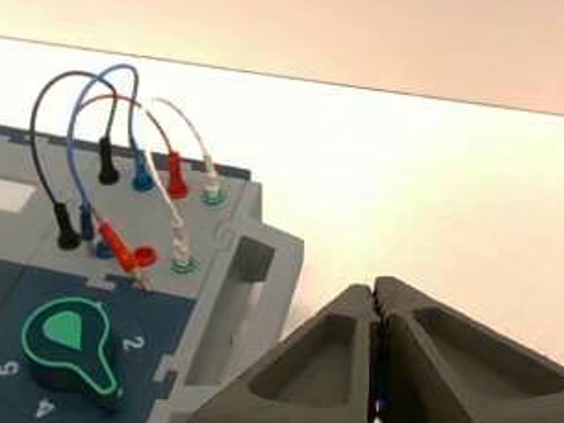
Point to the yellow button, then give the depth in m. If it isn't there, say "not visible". not visible
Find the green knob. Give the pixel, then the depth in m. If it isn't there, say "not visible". [71, 347], 0.383m
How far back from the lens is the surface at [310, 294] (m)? Approximately 0.543m.
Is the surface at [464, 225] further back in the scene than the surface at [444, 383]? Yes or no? Yes.
